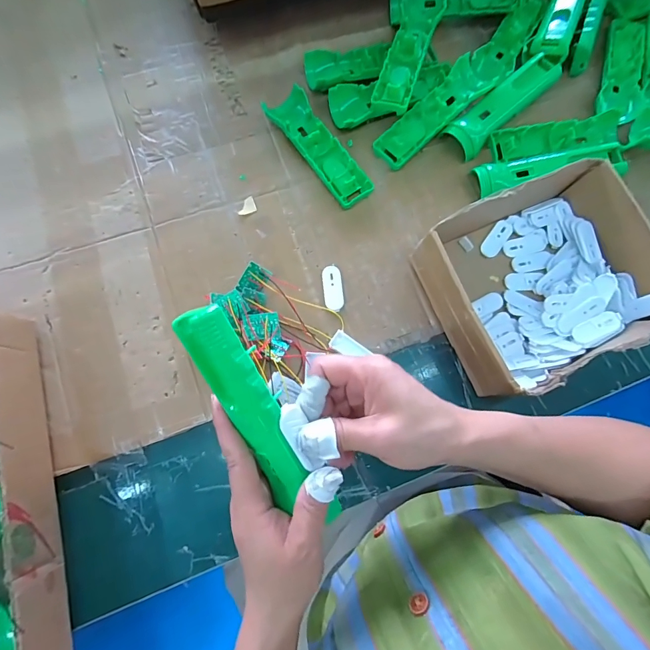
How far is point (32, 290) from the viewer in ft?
1.304

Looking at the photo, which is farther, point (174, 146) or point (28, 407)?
point (174, 146)

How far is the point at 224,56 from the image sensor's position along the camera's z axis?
486 mm

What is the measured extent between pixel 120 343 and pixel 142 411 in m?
0.073

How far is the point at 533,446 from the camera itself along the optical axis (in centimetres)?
24.9

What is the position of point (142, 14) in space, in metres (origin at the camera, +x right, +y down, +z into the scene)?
(-0.240, -0.407, 0.495)

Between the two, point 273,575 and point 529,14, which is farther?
point 529,14

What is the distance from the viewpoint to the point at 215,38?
49.5 centimetres

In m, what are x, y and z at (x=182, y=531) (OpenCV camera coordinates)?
(-0.134, 0.193, 0.354)

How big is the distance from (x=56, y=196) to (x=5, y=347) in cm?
19.8

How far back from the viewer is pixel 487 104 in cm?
45.0

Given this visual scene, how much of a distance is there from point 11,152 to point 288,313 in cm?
38.9

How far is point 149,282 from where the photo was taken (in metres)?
0.403

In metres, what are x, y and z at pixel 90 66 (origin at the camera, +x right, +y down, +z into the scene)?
(-0.300, -0.332, 0.484)

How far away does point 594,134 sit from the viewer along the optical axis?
454 mm

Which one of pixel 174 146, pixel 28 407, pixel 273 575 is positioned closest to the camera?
pixel 273 575

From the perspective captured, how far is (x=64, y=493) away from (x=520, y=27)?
74.6 centimetres

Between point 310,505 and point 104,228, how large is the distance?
1.232ft

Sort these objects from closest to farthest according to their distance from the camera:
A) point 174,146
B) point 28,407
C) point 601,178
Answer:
point 28,407
point 601,178
point 174,146

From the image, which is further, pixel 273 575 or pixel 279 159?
pixel 279 159

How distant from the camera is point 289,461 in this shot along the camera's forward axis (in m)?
0.237

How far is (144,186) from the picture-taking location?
438 millimetres

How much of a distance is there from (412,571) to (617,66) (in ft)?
2.009
